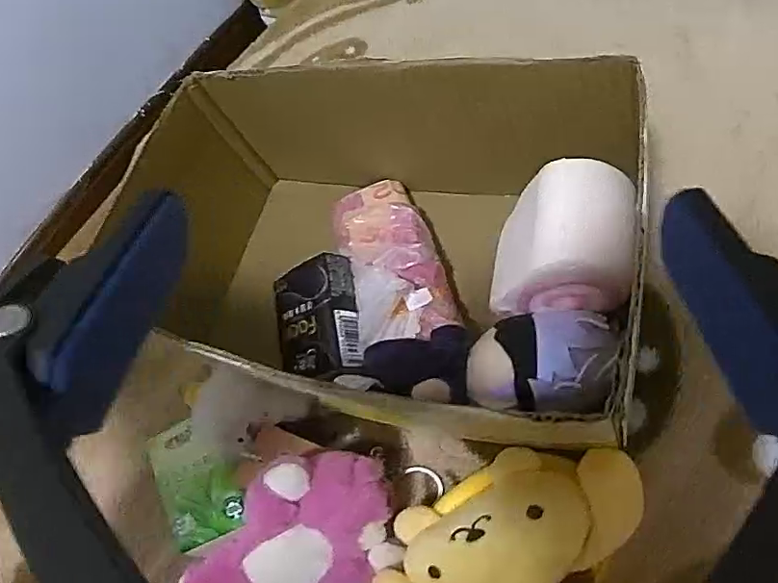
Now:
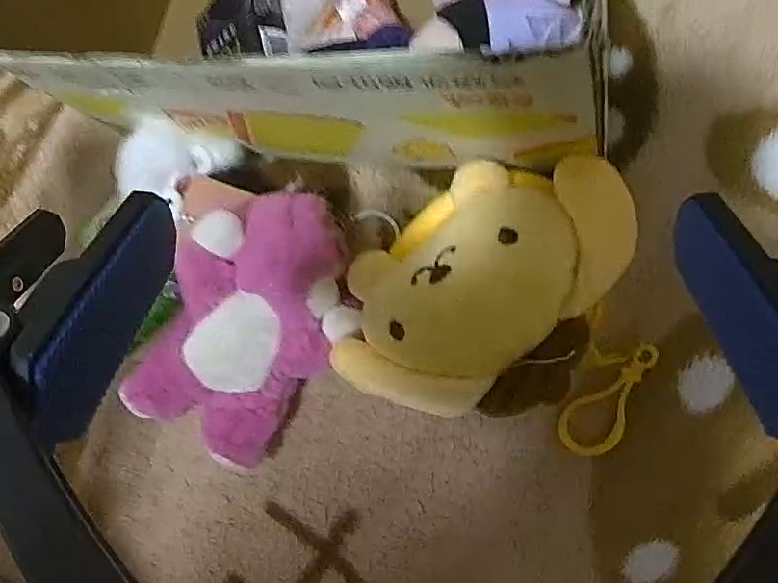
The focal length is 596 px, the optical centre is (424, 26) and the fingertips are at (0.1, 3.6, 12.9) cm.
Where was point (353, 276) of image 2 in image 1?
[400, 522]
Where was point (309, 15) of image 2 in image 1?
[379, 303]
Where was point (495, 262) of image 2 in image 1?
[521, 532]
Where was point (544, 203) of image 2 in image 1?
[568, 488]
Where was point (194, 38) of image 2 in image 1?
[271, 300]
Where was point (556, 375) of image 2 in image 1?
out of view
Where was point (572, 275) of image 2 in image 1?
[584, 543]
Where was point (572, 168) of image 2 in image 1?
[594, 462]
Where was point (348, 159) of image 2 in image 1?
[402, 424]
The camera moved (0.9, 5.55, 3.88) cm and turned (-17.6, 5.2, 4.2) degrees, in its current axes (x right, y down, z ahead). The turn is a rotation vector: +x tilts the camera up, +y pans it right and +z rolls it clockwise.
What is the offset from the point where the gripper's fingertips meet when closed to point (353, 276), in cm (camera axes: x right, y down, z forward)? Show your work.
Same point in image 1: (400, 522)
Lens distortion: too large to triangulate
Estimated depth ≈ 20.2 cm
Right of the camera ≈ -2.6 cm
Down from the camera ≈ 9.1 cm
From the fingertips = (right, down, depth) − fingertips = (-2.6, 9.1, 20.2) − (0.1, 3.6, 12.9) = (-2.7, 5.5, 7.3) cm
Would the fingertips close on that exact spot? no
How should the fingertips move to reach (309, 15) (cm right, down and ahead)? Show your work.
Same point in image 1: (379, 303)
Lens distortion: too large to triangulate
Estimated depth ≈ 25.4 cm
Right of the camera = (x − centre x) × depth / focal length = (309 − 424) × 25.4 / 596 = -4.9 cm
Down from the camera = (y − centre y) × depth / focal length = (15 − 26) × 25.4 / 596 = -0.5 cm
From the fingertips = (right, down, depth) − fingertips = (-4.9, -0.5, 25.4) − (0.1, 3.6, 12.9) = (-5.0, -4.1, 12.5) cm
Would the fingertips close on that exact spot? no
